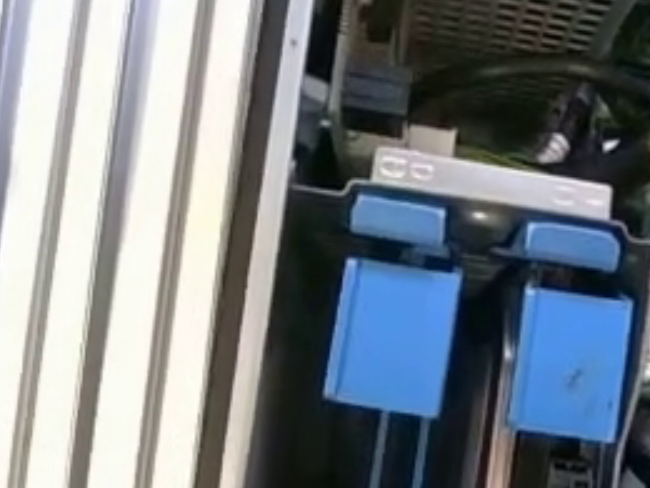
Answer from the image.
In the comparison between the spot at pixel (456,476) and the spot at pixel (118,98), the closer to the camera is the spot at pixel (456,476).
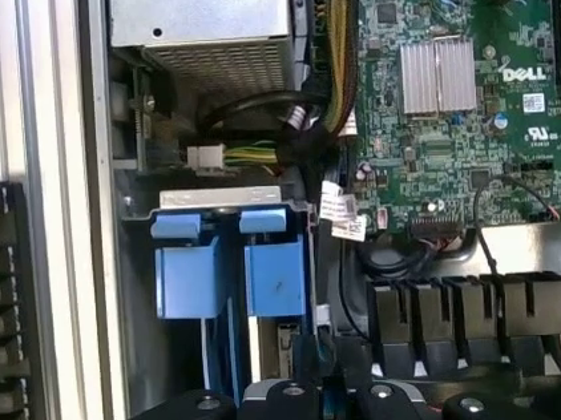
In the comparison between the spot at pixel (136,96) and the spot at pixel (531,29), the closer to the camera is the spot at pixel (136,96).
